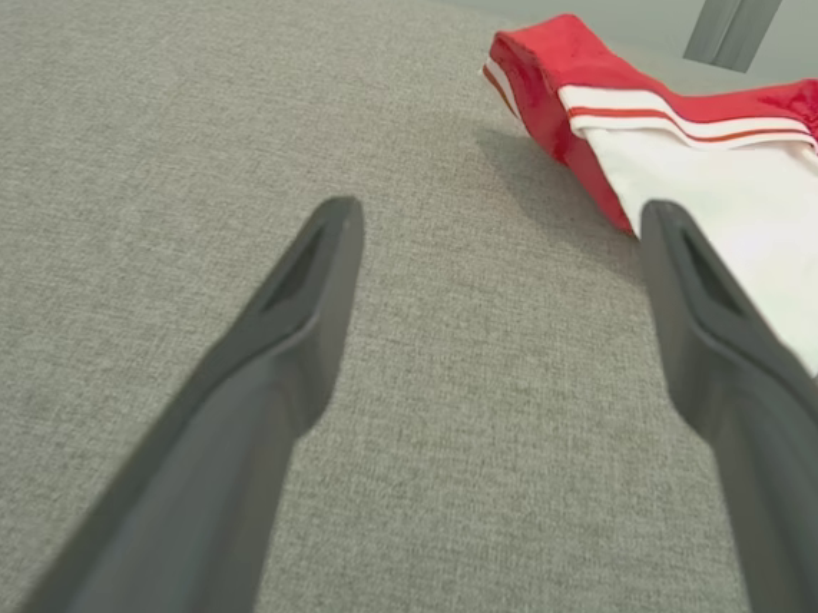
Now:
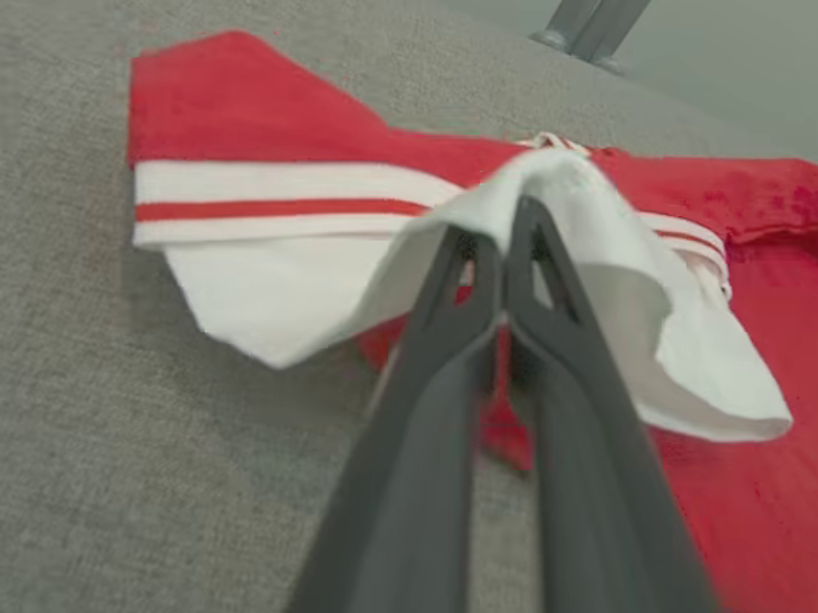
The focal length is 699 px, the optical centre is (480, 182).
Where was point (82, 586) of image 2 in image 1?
[486, 315]
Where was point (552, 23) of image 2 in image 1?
[687, 54]
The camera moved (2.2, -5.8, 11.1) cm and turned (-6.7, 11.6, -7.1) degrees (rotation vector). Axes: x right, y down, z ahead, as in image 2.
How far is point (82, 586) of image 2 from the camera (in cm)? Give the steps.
Match in image 1: (486, 315)
Lens distortion: too large to triangulate
Depth by eye ≈ 12.0 cm
